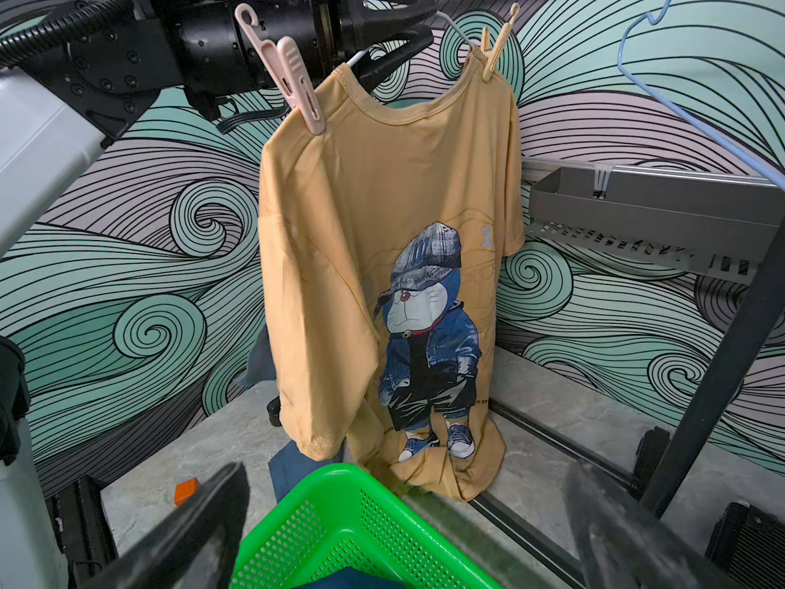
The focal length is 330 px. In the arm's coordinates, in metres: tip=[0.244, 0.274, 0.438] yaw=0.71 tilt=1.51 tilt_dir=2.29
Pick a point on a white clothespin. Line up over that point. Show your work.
White clothespin: at (281, 56)
Spot straight below the gripper: below the picture
Offset right in the picture ≈ -0.074 m
Offset up in the picture ≈ 0.206 m
Picture right, in the arm's axes = (cos(yaw), sin(yaw)) = (cos(0.71), sin(0.71)) = (0.758, 0.652)
Picture up, in the arm's axes = (-sin(yaw), cos(yaw)) = (-0.652, 0.758)
Move = offset right * picture right + offset up * picture up = -0.074 * (0.758, 0.652) + 0.206 * (-0.652, 0.758) = (-0.190, 0.108) m
New position = tip + move = (0.244, 0.274) + (-0.190, 0.108) = (0.054, 0.382) m
Distance to move = sqrt((-0.190)^2 + 0.108^2) = 0.219 m
Lined up to begin with (within 0.02 m)? 0.219 >= 0.02, so no
